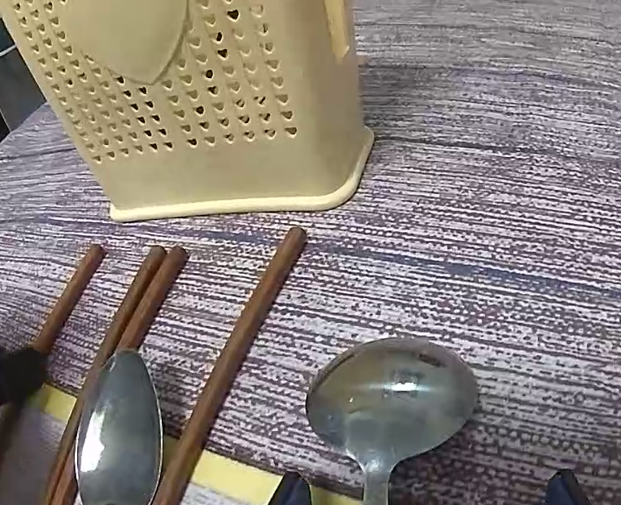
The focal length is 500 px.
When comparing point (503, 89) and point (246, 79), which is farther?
point (503, 89)

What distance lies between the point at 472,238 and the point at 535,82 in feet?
0.45

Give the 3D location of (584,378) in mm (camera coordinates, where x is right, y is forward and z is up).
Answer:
(78, 123, -35)

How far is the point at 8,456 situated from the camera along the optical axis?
16.2 cm

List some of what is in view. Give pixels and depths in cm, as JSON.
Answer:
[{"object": "plain steel spoon", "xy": [117, 437], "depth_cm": 13.1}]

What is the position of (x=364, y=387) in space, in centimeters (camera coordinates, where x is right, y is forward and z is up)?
(1.4, 12.4, -3.5)

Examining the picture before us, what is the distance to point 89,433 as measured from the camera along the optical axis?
0.443 ft

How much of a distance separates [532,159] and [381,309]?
3.98 inches

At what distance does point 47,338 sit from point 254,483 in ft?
0.42

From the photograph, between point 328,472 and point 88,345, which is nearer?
point 328,472

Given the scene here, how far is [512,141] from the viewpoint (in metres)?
0.21

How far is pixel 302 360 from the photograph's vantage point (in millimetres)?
155

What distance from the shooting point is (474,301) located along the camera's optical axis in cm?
15.4

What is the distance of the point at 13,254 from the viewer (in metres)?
0.26

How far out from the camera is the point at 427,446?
0.11m

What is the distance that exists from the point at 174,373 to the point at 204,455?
0.115 feet

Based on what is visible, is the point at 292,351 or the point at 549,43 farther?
the point at 549,43

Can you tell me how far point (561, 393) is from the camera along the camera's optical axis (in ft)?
0.40
